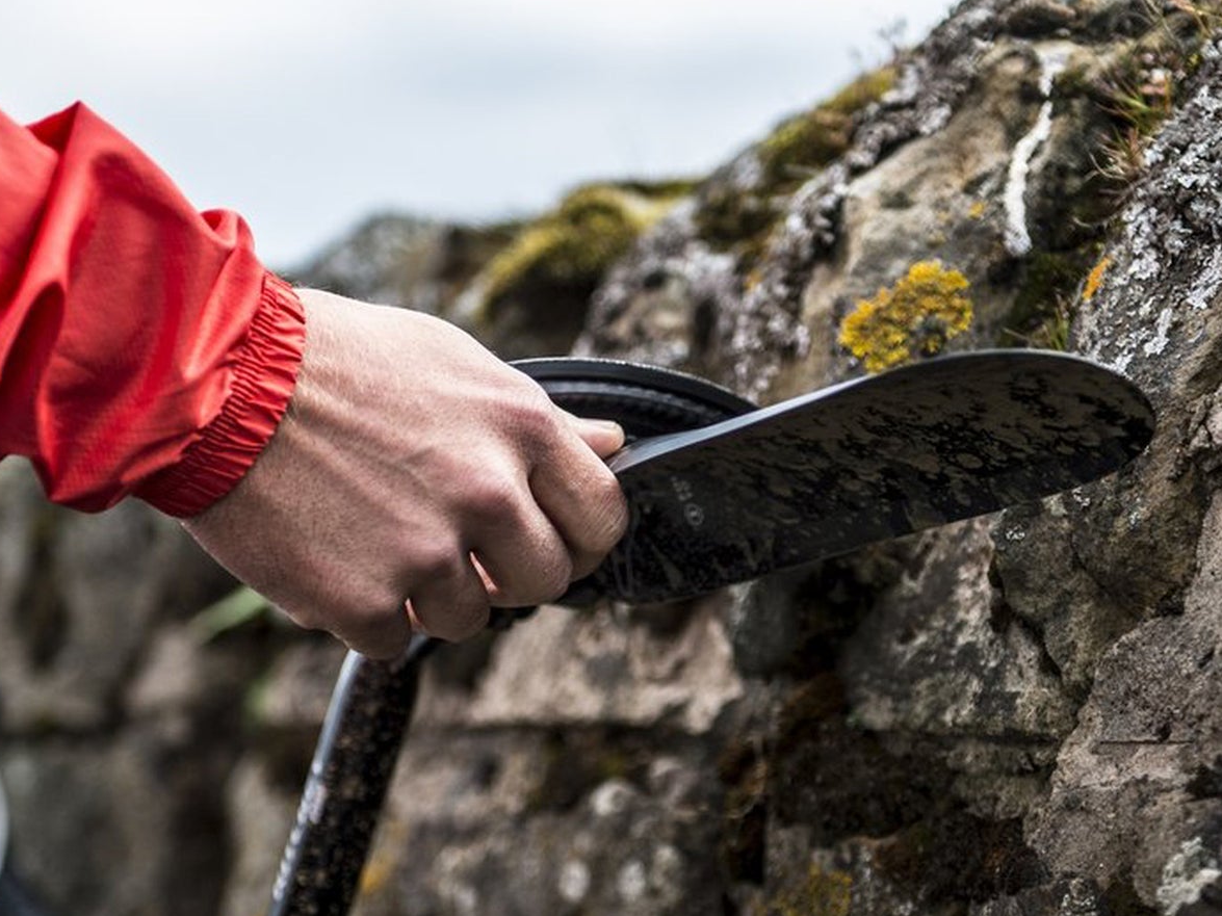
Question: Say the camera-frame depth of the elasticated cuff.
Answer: ~719 mm

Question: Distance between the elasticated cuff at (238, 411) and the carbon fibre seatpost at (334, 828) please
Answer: ~186 mm

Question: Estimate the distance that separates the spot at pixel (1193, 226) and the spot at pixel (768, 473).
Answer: ~153 mm

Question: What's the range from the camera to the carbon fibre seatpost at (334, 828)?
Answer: ~854 mm

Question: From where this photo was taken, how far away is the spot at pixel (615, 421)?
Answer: ~786 mm

